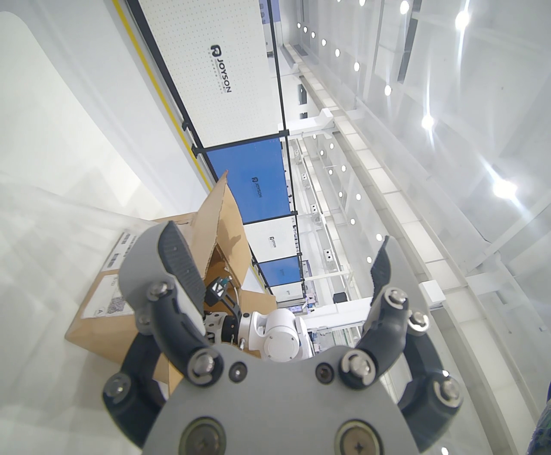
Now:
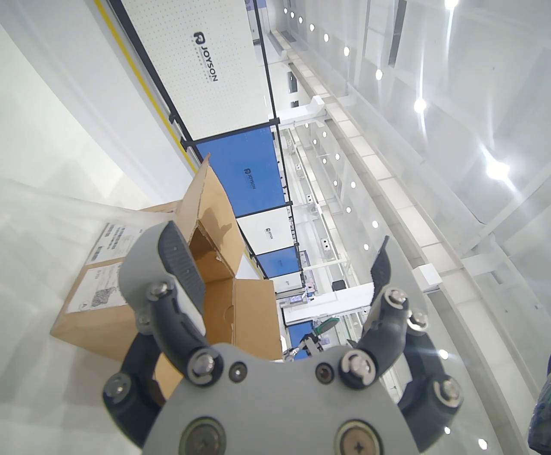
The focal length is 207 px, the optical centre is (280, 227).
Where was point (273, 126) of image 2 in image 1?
[282, 137]
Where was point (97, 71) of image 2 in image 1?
[116, 78]
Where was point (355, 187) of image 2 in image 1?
[360, 199]
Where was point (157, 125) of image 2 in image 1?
[171, 132]
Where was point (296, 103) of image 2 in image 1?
[305, 115]
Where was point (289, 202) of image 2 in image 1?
[294, 212]
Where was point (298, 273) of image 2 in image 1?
[299, 283]
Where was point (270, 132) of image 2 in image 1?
[278, 141]
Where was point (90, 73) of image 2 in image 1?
[109, 79]
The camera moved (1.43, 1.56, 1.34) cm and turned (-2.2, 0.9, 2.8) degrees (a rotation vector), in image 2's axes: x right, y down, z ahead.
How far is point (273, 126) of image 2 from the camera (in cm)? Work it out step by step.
Match in image 1: (282, 137)
Lens distortion: small
Without the rotation = (282, 137) rotated by (2.2, -0.9, -2.8) degrees = (274, 127)
Parallax in x = 274 - 273 = 1 px, too small to triangulate
Depth ~ 243.1 cm
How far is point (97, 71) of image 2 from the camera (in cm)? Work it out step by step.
Match in image 1: (116, 78)
Lens distortion: too large to triangulate
Depth ~ 131.5 cm
